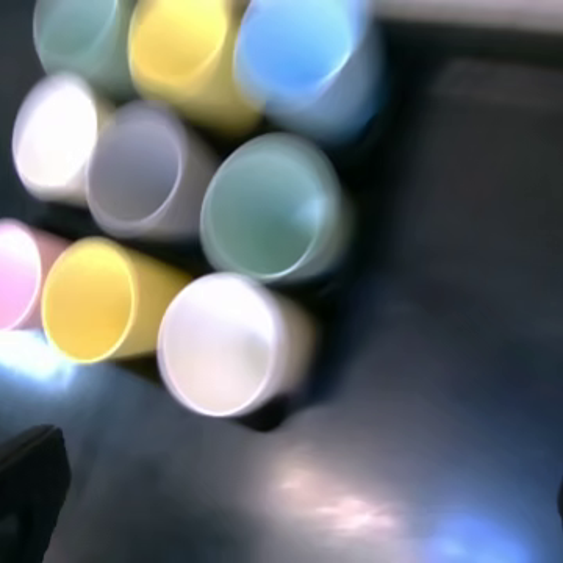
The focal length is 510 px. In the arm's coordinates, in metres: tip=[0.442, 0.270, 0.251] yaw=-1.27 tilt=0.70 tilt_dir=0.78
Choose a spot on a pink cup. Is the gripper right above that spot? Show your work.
Pink cup: pixel (14, 251)
Spot straight below the gripper: (453, 381)
Gap right in the picture ≈ -0.290 m
Gap up in the picture ≈ 0.080 m
Picture right, in the arm's axes = (cos(yaw), sin(yaw)) = (cos(-1.27), sin(-1.27)) = (0.296, -0.955)
Picture up, in the arm's axes = (-sin(yaw), cos(yaw)) = (0.955, 0.296)
Move = gap right × picture right + gap up × picture up = -0.290 × (0.296, -0.955) + 0.080 × (0.955, 0.296) = (-0.009, 0.301) m
New position = tip + move = (0.442, 0.270) + (-0.009, 0.301) = (0.433, 0.571) m
Distance to move = √((-0.009)² + 0.301²) = 0.301 m
Lined up (within 0.02 m)? 0.301 ≥ 0.02, so no
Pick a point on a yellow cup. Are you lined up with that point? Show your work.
Yellow cup: pixel (113, 288)
Spot straight below the gripper: (453, 381)
Gap right in the picture ≈ -0.217 m
Gap up in the picture ≈ 0.055 m
Picture right, in the arm's axes = (cos(yaw), sin(yaw)) = (cos(-1.27), sin(-1.27)) = (0.296, -0.955)
Picture up, in the arm's axes = (-sin(yaw), cos(yaw)) = (0.955, 0.296)
Move = gap right × picture right + gap up × picture up = -0.217 × (0.296, -0.955) + 0.055 × (0.955, 0.296) = (-0.012, 0.224) m
New position = tip + move = (0.442, 0.270) + (-0.012, 0.224) = (0.430, 0.494) m
Distance to move = √((-0.012)² + 0.224²) = 0.224 m
Lined up (within 0.02 m)? 0.224 ≥ 0.02, so no
